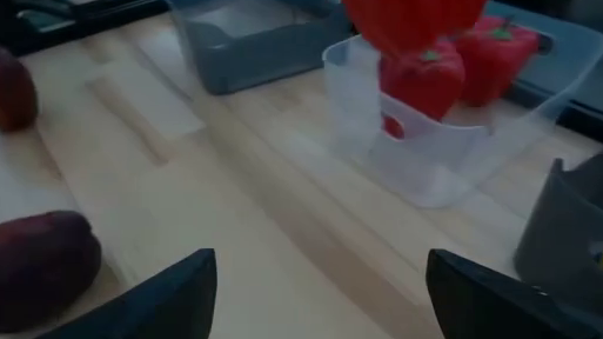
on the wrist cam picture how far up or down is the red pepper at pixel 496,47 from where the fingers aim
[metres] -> Should be 0.063 m up.
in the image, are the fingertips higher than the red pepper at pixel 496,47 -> No.
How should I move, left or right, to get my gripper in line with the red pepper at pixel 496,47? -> My answer: right.
